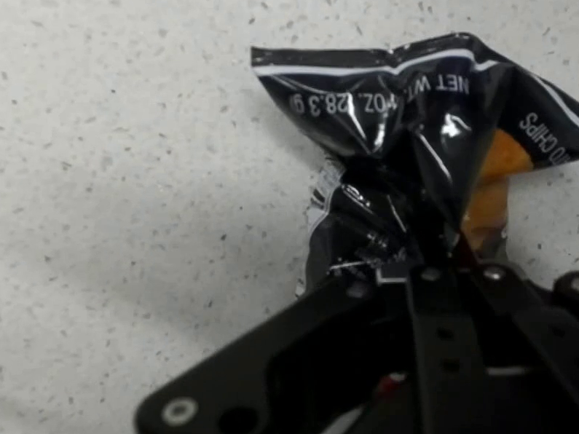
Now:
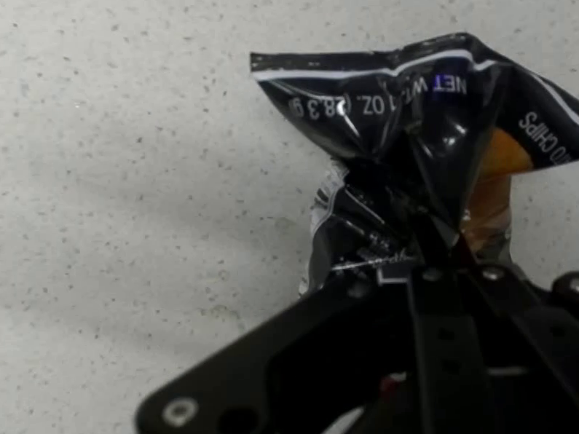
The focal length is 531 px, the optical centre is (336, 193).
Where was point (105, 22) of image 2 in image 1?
[215, 102]
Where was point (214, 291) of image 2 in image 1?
hidden
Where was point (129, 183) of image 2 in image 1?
[200, 285]
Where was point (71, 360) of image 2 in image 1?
out of view
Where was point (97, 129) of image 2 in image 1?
[178, 219]
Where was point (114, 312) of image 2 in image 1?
out of view
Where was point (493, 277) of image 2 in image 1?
on the gripper
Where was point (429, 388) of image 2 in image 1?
on the gripper
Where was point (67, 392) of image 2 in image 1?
out of view
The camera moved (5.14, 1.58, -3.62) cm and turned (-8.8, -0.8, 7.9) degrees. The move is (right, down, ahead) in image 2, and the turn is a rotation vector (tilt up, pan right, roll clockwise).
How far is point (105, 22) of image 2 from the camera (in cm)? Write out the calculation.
In image 1: (215, 102)
Lens distortion: small
With the camera's turn undone = (215, 102) rotated by (8.8, 0.8, -7.9) degrees = (201, 34)
Parallax in x = 201 − 105 = 96 px
Pixels from centre = 201 − 336 = -135 px
Depth = (focal length × move right − pixels from centre × move ahead) / parallax = (531 × 5.14 − (-135) × (-3.62)) / 96 = (2729.34 − 488.7) / 96 = 2240.64 / 96 = 23.3 cm
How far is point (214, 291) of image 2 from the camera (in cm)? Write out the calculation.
In image 1: hidden, so can't triangulate
Depth by eye ≈ 28.3 cm
